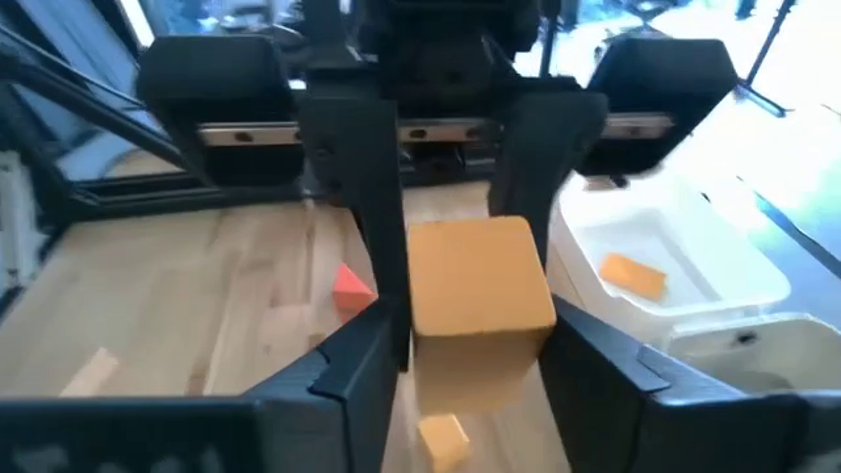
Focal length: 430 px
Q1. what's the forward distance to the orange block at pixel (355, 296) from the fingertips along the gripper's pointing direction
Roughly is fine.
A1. 28 centimetres

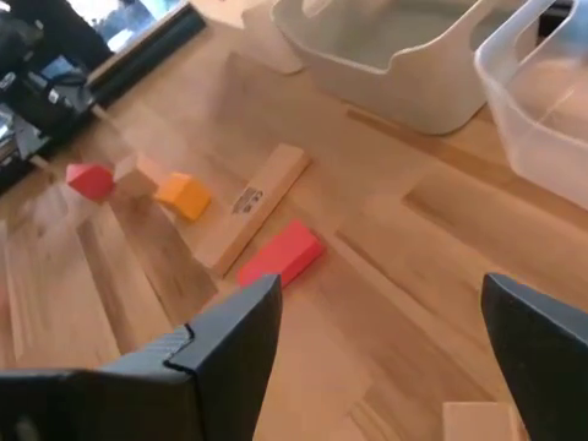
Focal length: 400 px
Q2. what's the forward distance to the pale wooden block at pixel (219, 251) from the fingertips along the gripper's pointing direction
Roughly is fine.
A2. 19 centimetres

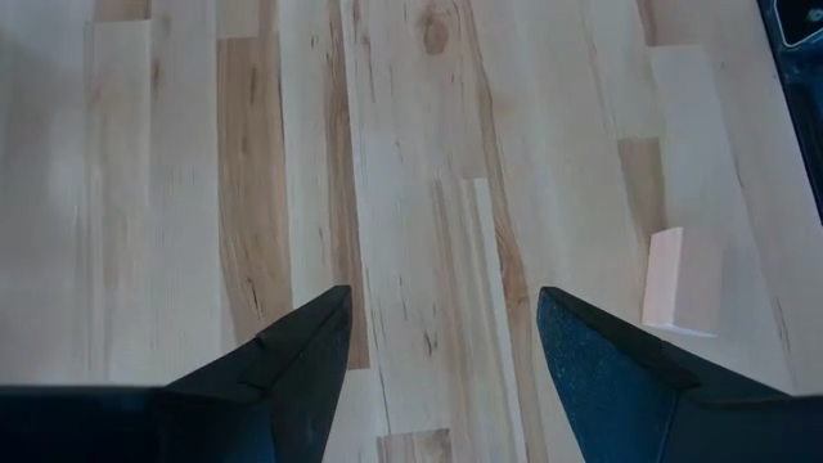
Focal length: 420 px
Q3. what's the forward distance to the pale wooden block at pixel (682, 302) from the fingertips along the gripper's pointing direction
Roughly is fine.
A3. 11 centimetres

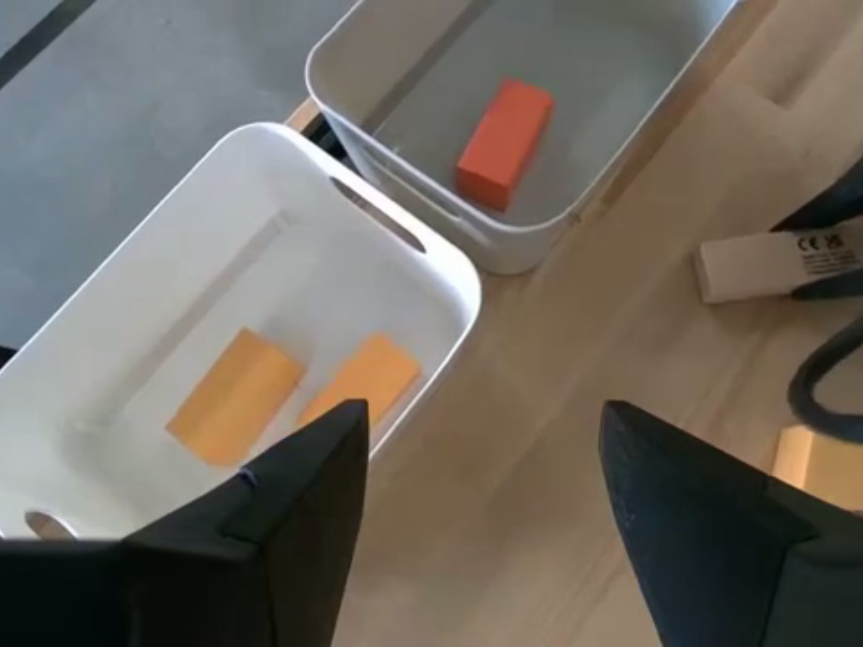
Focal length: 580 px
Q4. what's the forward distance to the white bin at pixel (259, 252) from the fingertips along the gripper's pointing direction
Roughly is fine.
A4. 22 centimetres

